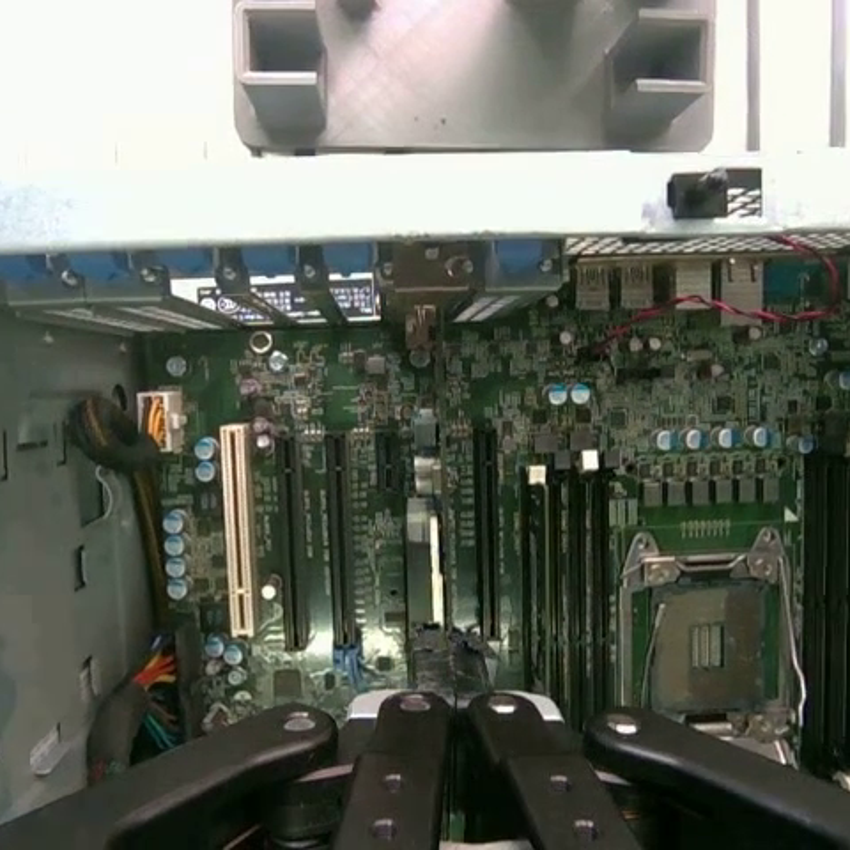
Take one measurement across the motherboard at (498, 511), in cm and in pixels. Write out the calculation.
True size ~ 27.9 cm
Edge pixels: (166, 514), (825, 510)
Size in the image = sqrt((825 - 166)**2 + (514 - 510)**2) = 659 px
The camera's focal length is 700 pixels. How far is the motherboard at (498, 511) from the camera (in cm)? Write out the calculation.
Depth = focal length * true size / size in the image = 700 * 27.9 / 659 = 29.6 cm
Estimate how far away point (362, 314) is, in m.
0.268
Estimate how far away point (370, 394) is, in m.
0.290
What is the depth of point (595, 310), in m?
0.287
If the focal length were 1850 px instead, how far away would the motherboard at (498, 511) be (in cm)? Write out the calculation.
Depth = focal length * true size / size in the image = 1850 * 27.9 / 659 = 78.3 cm
